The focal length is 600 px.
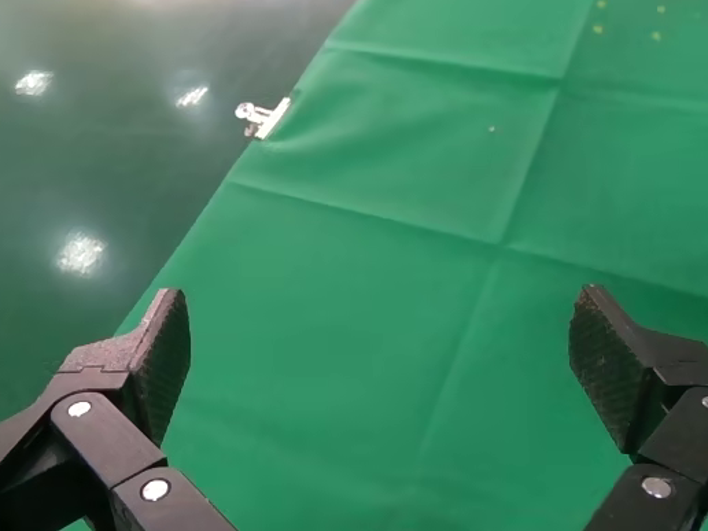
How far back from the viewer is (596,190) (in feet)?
2.051

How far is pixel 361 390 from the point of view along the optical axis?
51.9cm

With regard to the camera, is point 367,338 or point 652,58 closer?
point 367,338

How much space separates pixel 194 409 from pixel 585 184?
1.478 ft

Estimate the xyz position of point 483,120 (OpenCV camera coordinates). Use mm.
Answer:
(149, -168, 696)

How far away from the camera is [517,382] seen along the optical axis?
0.515 metres

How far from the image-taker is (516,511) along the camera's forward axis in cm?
45.7

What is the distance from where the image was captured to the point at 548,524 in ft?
1.480

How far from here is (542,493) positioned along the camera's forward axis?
18.26 inches

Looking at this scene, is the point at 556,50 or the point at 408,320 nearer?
the point at 408,320

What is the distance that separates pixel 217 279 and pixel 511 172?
0.330 metres

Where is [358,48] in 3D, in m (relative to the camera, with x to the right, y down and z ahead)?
(0.006, -0.282, 0.781)

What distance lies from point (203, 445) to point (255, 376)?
0.073 meters

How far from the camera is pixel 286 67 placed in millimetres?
793

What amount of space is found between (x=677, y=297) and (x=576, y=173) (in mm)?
167

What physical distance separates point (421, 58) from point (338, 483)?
0.534 meters

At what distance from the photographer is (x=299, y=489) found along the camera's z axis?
47.4 cm

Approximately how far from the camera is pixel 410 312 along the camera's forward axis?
22.01 inches

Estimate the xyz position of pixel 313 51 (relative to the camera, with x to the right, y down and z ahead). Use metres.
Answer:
(-0.055, -0.289, 0.810)

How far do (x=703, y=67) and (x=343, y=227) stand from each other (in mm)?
478
